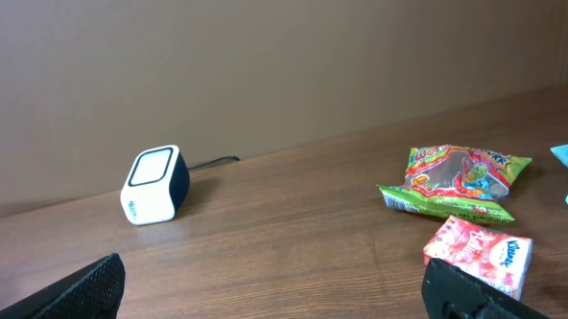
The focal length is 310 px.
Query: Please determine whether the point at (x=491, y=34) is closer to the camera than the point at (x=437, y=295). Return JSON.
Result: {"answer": false}
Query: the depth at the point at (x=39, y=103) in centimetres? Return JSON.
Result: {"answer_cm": 58.2}
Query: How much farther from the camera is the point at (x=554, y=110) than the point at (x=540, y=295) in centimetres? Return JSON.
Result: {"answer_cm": 25.9}
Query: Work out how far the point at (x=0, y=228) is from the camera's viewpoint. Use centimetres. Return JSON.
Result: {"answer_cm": 64.0}
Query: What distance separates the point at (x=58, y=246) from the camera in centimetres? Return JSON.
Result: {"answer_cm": 51.6}
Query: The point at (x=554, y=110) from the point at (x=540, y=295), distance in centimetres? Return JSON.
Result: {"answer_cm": 39.6}
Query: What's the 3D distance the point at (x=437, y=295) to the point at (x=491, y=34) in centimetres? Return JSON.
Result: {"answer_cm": 62.7}
